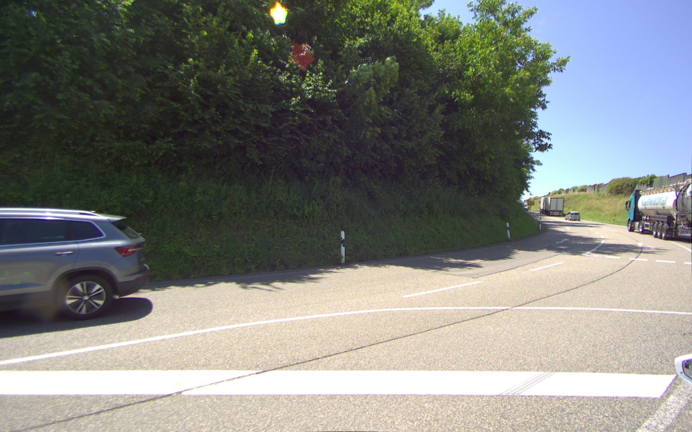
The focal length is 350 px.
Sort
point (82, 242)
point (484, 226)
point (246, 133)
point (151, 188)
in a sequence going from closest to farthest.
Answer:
point (82, 242), point (151, 188), point (246, 133), point (484, 226)

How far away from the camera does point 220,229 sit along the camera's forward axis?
11.0 meters

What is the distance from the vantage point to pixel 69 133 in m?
9.91

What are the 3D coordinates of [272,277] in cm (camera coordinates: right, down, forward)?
(-187, 140, 871)

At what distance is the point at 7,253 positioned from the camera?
487 centimetres

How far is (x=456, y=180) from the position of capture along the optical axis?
24361 millimetres

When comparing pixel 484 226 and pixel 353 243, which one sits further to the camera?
pixel 484 226

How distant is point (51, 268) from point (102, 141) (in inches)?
238

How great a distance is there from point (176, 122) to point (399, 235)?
9.47 meters

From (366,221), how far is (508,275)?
262 inches

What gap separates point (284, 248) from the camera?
11.6 metres

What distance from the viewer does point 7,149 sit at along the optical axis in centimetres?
950

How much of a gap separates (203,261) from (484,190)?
24.1 m

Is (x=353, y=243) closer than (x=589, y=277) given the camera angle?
No

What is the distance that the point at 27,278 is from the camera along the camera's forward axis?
196 inches

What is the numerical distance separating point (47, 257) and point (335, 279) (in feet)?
17.4

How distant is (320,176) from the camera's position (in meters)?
15.2

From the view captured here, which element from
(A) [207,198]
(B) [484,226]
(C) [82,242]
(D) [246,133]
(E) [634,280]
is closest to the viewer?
(C) [82,242]

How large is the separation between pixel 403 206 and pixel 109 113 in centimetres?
1184

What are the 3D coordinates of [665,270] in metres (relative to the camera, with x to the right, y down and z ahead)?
(9.11, 1.43, 10.19)

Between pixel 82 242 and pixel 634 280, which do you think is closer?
pixel 82 242

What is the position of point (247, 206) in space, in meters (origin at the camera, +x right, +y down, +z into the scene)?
(-3.40, -0.39, 11.88)

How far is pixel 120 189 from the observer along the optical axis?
989 cm
